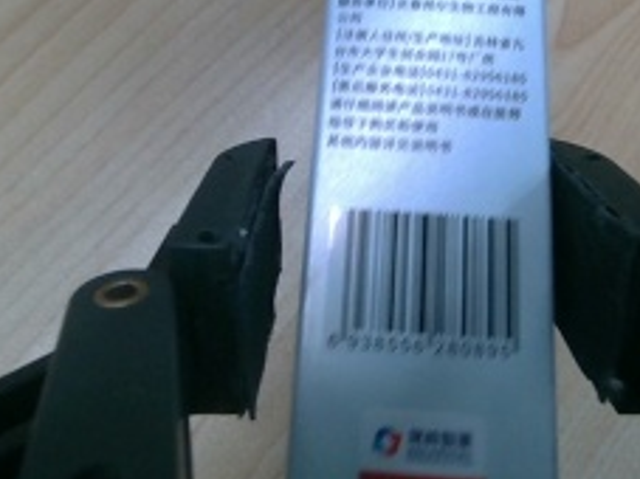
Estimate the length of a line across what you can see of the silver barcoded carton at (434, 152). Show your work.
True span ≈ 3.2 cm
Edges: (314, 152), (551, 152)
Span in pixels = 551 − 314 = 237 px
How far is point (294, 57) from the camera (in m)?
0.189
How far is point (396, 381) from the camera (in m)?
0.074
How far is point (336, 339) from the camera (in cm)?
7.6
